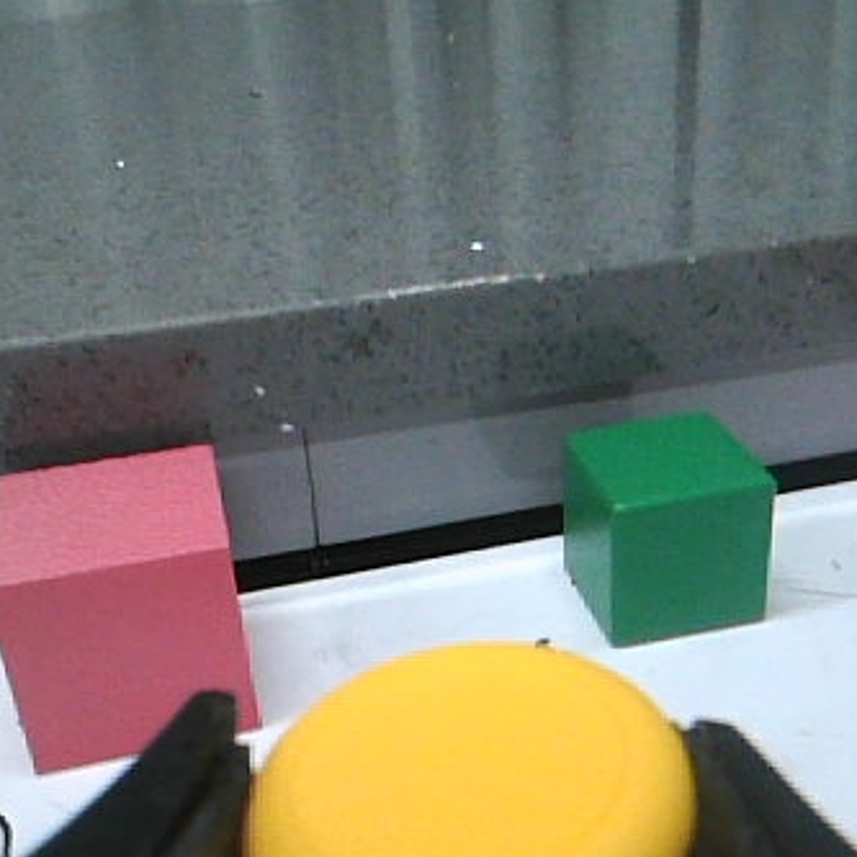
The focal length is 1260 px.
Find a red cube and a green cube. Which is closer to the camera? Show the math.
Red cube: pixel (109, 593), depth ≈ 30.9 cm
Green cube: pixel (670, 503), depth ≈ 34.8 cm
Depths: 30.9 < 34.8
Closer to the camera: red cube
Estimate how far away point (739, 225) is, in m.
0.409
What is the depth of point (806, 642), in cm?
36.5
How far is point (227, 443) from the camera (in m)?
0.376
